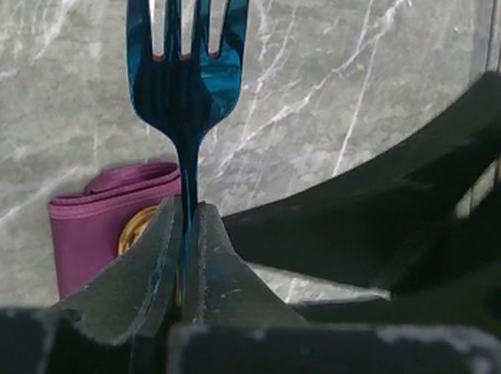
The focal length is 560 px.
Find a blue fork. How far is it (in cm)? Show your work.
Pixel: (183, 93)
Opposite edges: (130, 80), (240, 91)
Span in the image = sqrt((240 - 130)**2 + (91 - 80)**2) = 111 px
Physical span ~ 2.6 cm
Depth = focal length * physical span / span in the image = 560 * 2.6 / 111 = 13.1 cm
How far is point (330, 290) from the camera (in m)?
0.49
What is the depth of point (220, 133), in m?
0.40
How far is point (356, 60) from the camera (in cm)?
47.0
